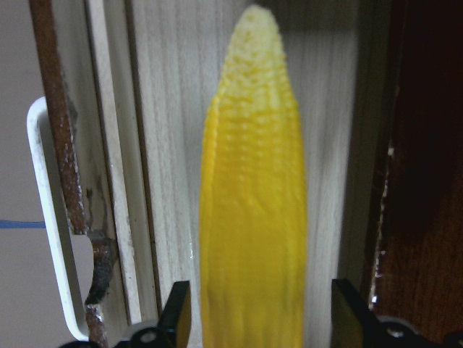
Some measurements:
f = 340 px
Where along the depth axis is the corn located at <253, 217>, counting from the camera, in centimetres? Return JSON.
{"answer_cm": 14.8}
The corn located at <253, 217>: lateral and vertical shift needed to align the TCP, in centimetres? Return JSON. Count right and up as positive.
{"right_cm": -0.4, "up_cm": 4.0}
